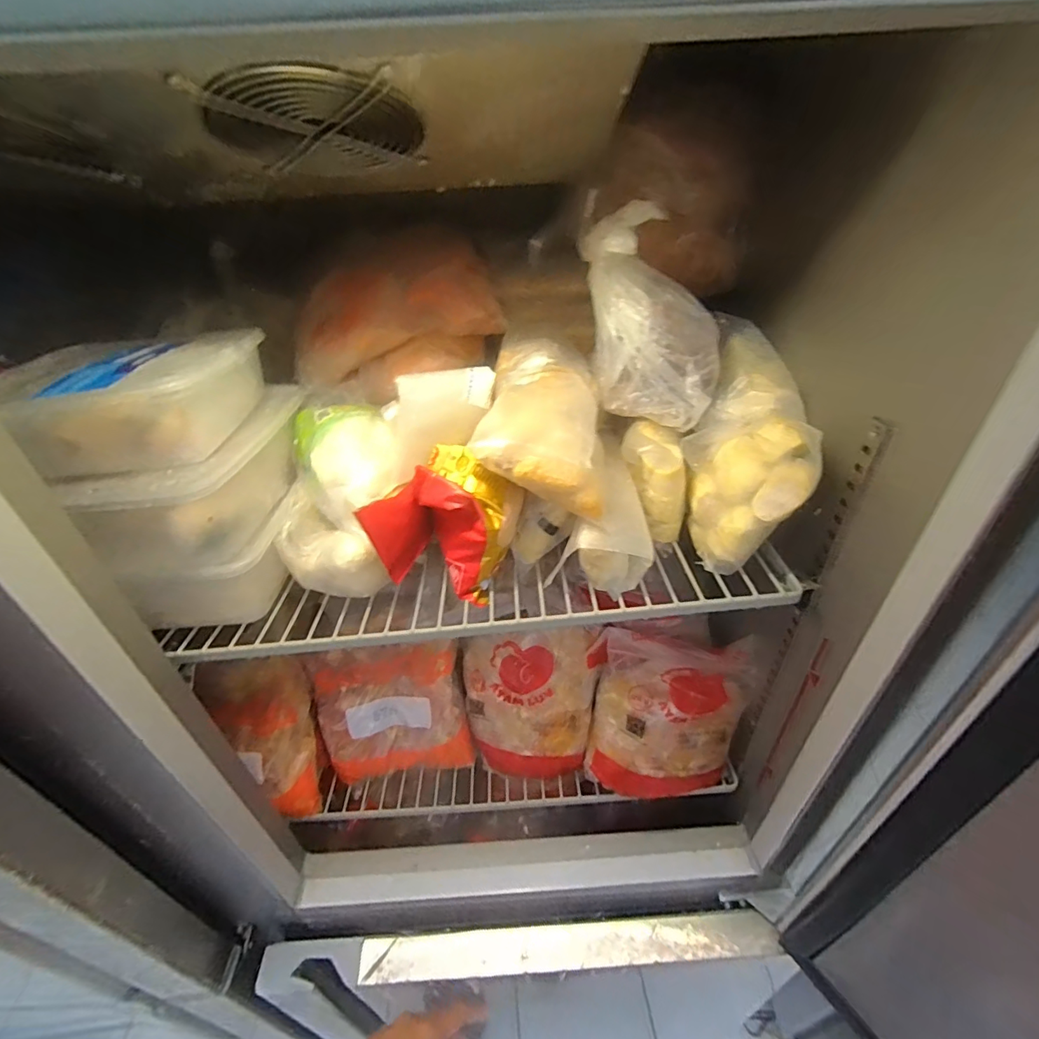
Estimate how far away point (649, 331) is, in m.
0.35
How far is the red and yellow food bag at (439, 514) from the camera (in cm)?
38.8
